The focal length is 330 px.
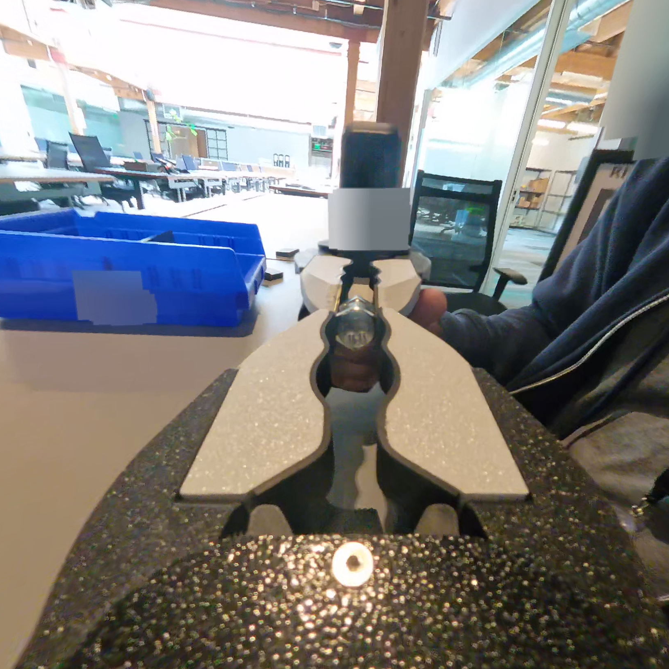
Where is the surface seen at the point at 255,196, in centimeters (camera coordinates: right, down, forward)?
(-53.7, -95.6, 235.5)

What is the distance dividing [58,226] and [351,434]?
0.54 m

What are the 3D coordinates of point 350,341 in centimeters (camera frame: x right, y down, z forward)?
(0.7, 0.3, 13.3)

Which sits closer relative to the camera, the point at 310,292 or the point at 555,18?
the point at 310,292

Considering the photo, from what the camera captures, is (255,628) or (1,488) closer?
(255,628)

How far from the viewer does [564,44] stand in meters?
3.17

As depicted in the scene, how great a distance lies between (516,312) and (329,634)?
431 mm

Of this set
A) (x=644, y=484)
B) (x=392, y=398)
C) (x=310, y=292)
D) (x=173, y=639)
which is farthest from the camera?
(x=644, y=484)

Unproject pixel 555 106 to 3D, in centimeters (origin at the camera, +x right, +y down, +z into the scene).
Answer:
(295.2, -302.1, 424.3)

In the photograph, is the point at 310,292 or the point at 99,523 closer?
the point at 99,523

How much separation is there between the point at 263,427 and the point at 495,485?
1.98 inches

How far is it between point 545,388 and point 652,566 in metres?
0.14

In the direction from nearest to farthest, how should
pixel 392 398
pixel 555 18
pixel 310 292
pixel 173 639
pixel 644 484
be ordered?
pixel 173 639 < pixel 392 398 < pixel 310 292 < pixel 644 484 < pixel 555 18

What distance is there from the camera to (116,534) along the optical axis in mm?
58

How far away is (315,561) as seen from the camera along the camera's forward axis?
0.05 m

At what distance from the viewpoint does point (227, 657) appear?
0.132 feet

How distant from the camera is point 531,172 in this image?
4.46 metres

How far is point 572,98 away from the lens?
390.5cm

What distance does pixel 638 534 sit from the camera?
0.628ft

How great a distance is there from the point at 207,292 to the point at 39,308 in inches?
7.44

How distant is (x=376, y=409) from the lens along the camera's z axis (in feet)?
0.99

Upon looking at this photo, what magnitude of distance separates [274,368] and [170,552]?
0.05 metres

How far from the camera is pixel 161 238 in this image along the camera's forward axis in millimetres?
520
